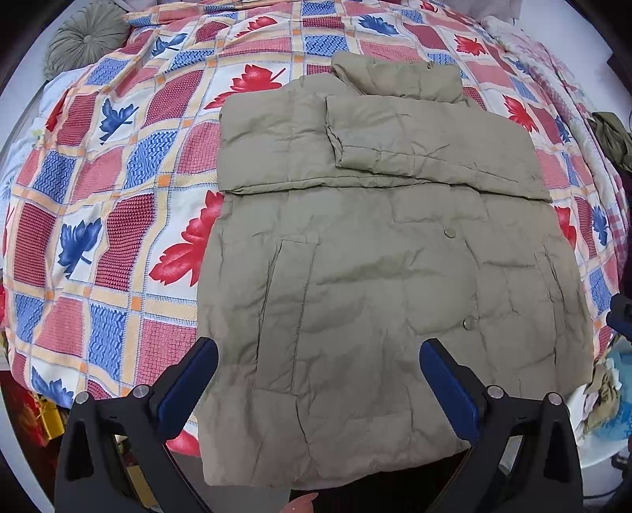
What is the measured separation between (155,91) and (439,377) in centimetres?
59.9

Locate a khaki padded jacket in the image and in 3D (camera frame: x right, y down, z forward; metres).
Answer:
(379, 268), at (0.059, -0.001, 0.231)

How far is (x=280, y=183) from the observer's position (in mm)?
254

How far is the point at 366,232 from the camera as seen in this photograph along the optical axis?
0.24 metres

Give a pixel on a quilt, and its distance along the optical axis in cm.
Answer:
[119, 197], 27.4 cm

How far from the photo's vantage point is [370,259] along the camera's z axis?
233 millimetres

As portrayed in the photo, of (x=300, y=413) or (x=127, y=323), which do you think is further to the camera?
(x=127, y=323)

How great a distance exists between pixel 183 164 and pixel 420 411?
411mm

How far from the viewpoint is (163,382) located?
0.228 ft

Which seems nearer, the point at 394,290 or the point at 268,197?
the point at 394,290

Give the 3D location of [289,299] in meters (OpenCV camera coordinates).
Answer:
(-0.028, 0.028, 0.228)

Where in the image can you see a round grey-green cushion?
[87, 40]

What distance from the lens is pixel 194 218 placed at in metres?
0.27

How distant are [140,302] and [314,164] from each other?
0.27 m

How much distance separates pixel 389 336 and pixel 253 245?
0.523 ft

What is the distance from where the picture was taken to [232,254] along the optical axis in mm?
240

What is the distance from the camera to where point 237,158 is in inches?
10.13

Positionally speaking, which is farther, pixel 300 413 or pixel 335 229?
pixel 335 229

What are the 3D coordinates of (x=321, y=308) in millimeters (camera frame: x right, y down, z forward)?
(3, 36, 225)

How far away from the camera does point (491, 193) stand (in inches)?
10.69
